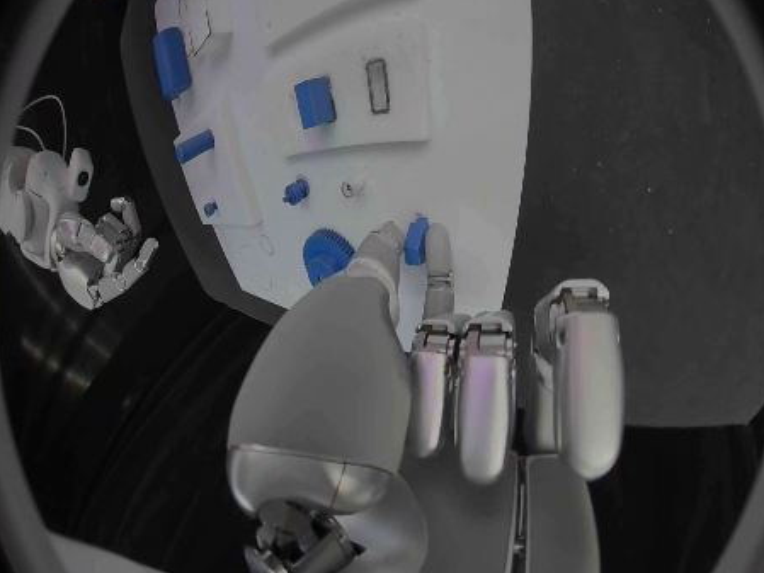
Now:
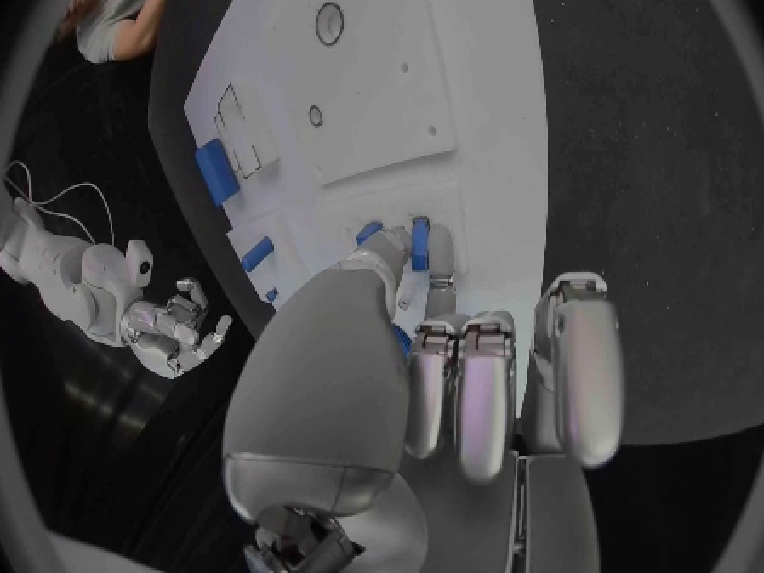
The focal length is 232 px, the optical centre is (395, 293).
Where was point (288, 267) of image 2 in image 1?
[227, 164]
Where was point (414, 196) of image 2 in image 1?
[369, 35]
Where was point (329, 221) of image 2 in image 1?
[272, 91]
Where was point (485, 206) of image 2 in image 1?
[454, 49]
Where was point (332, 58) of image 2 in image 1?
out of view
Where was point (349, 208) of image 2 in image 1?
[295, 67]
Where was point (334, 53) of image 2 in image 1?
out of view
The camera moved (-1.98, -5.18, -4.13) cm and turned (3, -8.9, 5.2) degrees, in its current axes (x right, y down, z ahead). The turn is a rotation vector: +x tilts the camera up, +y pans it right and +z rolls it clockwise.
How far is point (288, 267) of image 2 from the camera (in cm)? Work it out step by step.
Match in image 1: (227, 164)
Lens distortion: too large to triangulate
Estimated depth ≈ 24.6 cm
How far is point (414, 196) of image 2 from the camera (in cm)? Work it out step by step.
Match in image 1: (369, 35)
Lens distortion: too large to triangulate
Estimated depth ≈ 13.8 cm
